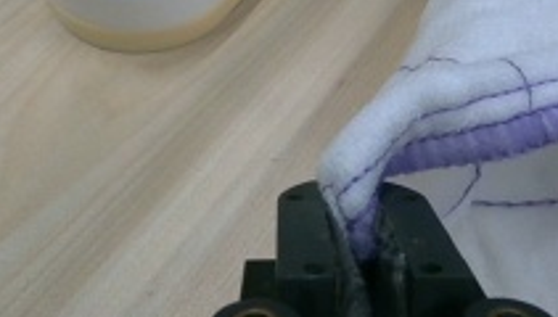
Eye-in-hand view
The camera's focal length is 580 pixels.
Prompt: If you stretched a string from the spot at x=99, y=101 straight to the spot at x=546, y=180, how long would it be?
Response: 13.3 centimetres

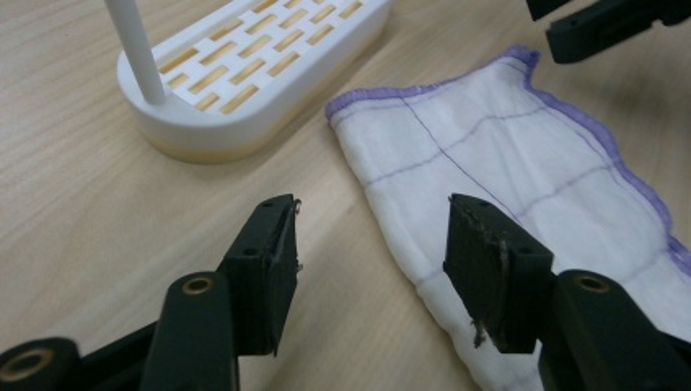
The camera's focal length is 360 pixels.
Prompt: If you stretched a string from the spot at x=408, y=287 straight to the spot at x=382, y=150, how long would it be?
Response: 6.0 centimetres

